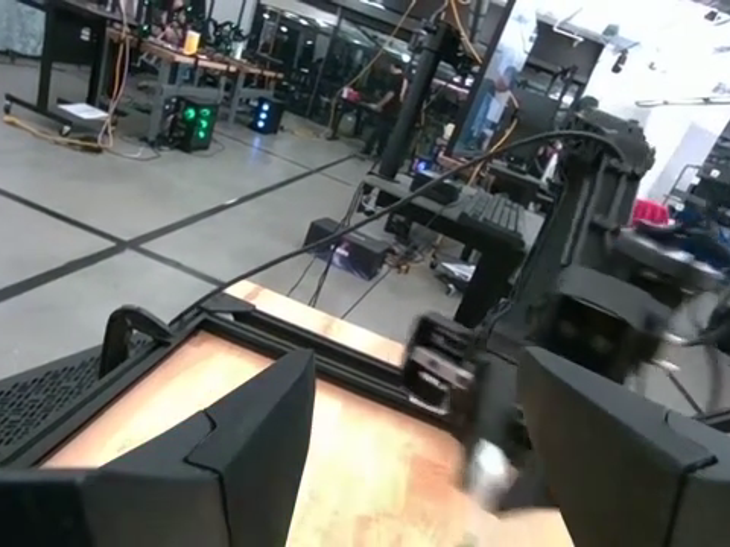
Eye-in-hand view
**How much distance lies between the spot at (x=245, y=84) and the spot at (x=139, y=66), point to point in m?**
1.22 m

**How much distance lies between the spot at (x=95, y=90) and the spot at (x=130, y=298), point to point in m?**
2.66 m

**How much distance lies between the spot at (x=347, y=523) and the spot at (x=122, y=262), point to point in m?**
2.27 m

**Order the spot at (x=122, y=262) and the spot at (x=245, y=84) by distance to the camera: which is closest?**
the spot at (x=122, y=262)

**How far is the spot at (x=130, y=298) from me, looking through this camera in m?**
2.12 m

